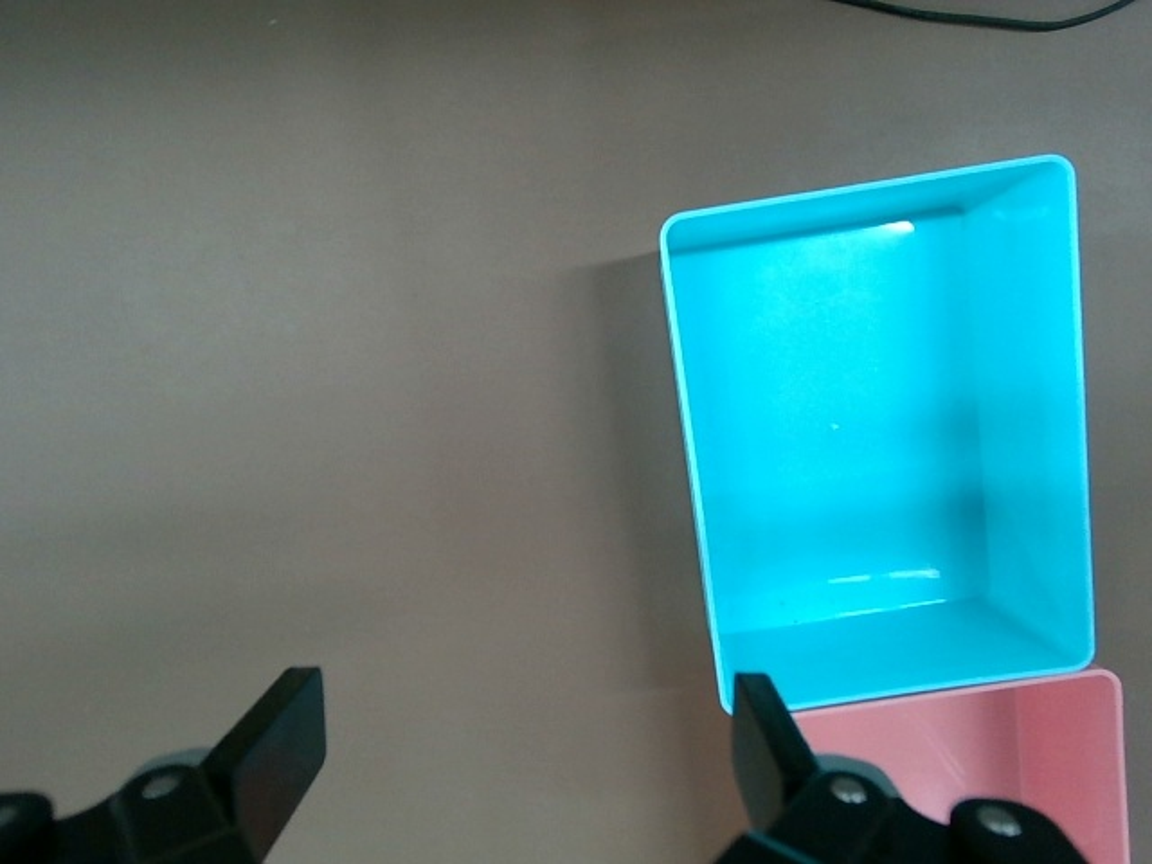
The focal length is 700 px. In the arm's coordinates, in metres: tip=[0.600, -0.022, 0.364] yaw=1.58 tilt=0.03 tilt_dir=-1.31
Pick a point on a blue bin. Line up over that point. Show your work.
Blue bin: pixel (877, 333)
Spot straight below the gripper: (575, 453)
Gap right in the picture ≈ 0.226 m
Gap up in the picture ≈ 0.089 m
Picture right, in the arm's axes = (cos(yaw), sin(yaw)) = (cos(1.58), sin(1.58)) = (-0.009, 1.000)
Picture up, in the arm's axes = (-sin(yaw), cos(yaw)) = (-1.000, -0.009)
Move = gap right * picture right + gap up * picture up = 0.226 * (-0.009, 1.000) + 0.089 * (-1.000, -0.009) = (-0.091, 0.225) m
Goal = tip + move = (0.600, -0.022) + (-0.091, 0.225) = (0.509, 0.203) m
Distance to move = sqrt((-0.091)^2 + 0.225^2) = 0.243 m
Lined up before moving (within 0.02 m)? 0.243 >= 0.02, so no
